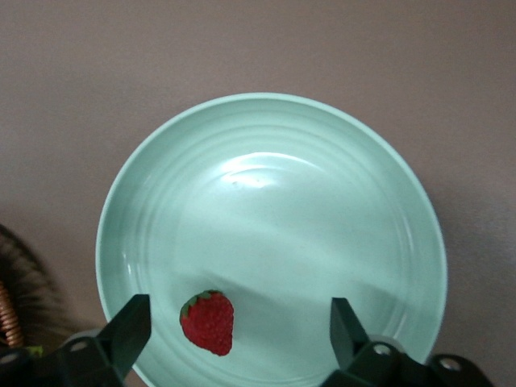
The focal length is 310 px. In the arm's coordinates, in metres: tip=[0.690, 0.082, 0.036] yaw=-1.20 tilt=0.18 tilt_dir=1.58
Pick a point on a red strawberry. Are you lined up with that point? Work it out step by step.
Red strawberry: at (206, 314)
Going straight down, the gripper lands at: (253, 293)
Gap right in the picture ≈ -0.024 m
Gap up in the picture ≈ -0.008 m
Picture right, in the arm's axes = (cos(yaw), sin(yaw)) = (cos(-1.20), sin(-1.20)) = (0.362, -0.932)
Picture up, in the arm's axes = (-sin(yaw), cos(yaw)) = (0.932, 0.362)
Move = gap right × picture right + gap up × picture up = -0.024 × (0.362, -0.932) + (-0.008) × (0.932, 0.362) = (-0.016, 0.019) m
Goal = tip + move = (0.690, 0.082) + (-0.016, 0.019) = (0.674, 0.101) m
Length of the move = √((-0.016)² + 0.019²) = 0.025 m
Lined up (within 0.02 m)? 0.025 ≥ 0.02, so no
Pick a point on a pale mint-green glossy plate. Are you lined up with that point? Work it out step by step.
Pale mint-green glossy plate: at (268, 199)
Going straight down, the gripper lands at: (253, 293)
Gap right in the picture ≈ 0.011 m
Gap up in the picture ≈ 0.060 m
Picture right, in the arm's axes = (cos(yaw), sin(yaw)) = (cos(-1.20), sin(-1.20)) = (0.362, -0.932)
Picture up, in the arm's axes = (-sin(yaw), cos(yaw)) = (0.932, 0.362)
Move = gap right × picture right + gap up × picture up = 0.011 × (0.362, -0.932) + 0.060 × (0.932, 0.362) = (0.060, 0.011) m
Goal = tip + move = (0.690, 0.082) + (0.060, 0.011) = (0.750, 0.093) m
Length of the move = √(0.060² + 0.011²) = 0.061 m
Lined up (within 0.02 m)? 0.061 ≥ 0.02, so no
